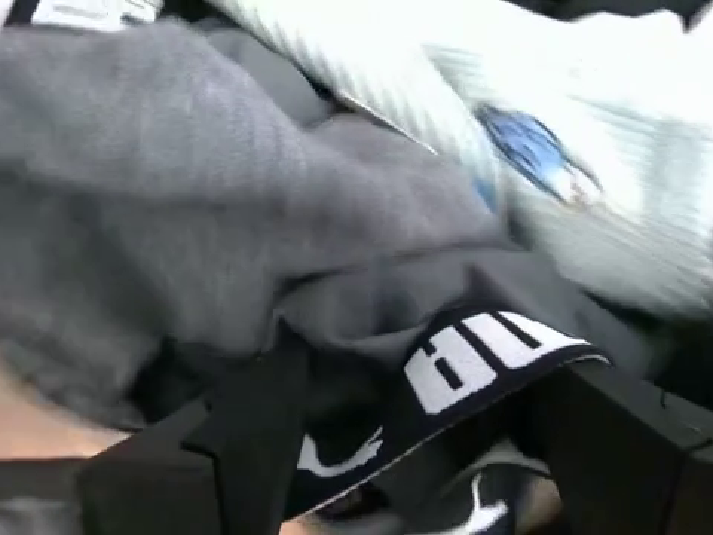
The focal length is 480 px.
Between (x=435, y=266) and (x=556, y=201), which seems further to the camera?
(x=556, y=201)

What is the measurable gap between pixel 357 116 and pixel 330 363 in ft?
0.281

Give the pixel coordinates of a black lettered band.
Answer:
(479, 364)

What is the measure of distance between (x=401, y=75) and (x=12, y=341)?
130mm

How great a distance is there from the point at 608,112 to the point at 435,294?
126 mm

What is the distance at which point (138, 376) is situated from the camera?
0.103 meters

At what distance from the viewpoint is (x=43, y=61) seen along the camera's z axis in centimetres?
9.2

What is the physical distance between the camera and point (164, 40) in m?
0.097

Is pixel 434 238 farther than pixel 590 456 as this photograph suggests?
Yes

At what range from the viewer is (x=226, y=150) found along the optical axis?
0.095 m

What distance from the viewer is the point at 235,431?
0.208ft

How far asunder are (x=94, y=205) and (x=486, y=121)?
0.126 m

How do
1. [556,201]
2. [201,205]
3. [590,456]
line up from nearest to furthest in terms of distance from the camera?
[590,456], [201,205], [556,201]

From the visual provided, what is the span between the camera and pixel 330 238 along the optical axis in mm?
104

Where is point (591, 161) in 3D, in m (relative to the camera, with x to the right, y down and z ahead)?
(0.082, -0.037, 0.163)

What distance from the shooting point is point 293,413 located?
0.289ft

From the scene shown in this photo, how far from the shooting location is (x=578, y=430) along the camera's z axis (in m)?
0.079

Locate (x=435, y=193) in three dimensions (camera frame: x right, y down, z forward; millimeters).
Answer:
(20, -18, 119)
